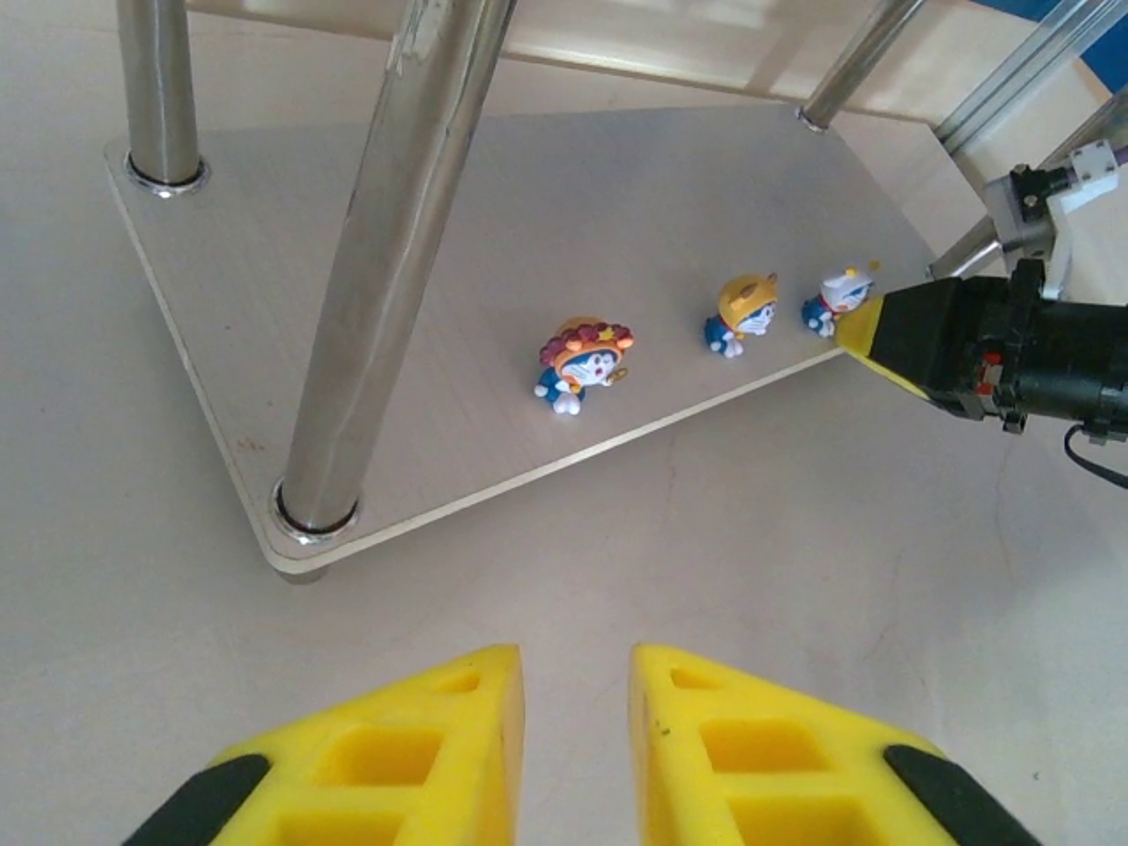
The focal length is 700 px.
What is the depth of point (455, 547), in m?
0.33
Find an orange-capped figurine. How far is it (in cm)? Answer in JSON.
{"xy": [744, 309], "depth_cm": 33.9}
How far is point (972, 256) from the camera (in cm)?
47.6
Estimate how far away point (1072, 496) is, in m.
0.55
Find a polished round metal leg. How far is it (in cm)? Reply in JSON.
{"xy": [379, 282], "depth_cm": 13.7}
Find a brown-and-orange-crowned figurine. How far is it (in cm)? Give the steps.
Pixel: (586, 358)
Endpoints: (545, 399), (620, 324)
Apparent size = √((620 − 545)² + (399 − 324)²) = 106 px
Real size ≈ 4.6 cm
Depth = focal length × real size / apparent size = 700 × 4.6 / 106 = 30.4 cm
